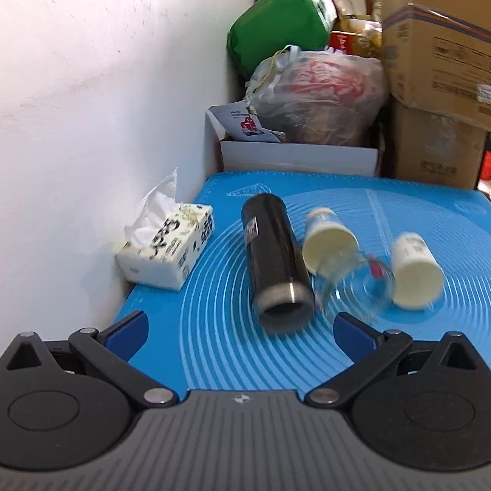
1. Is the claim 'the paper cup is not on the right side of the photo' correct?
no
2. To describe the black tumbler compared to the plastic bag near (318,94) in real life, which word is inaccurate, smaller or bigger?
bigger
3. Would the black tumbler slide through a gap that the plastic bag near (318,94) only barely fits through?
yes
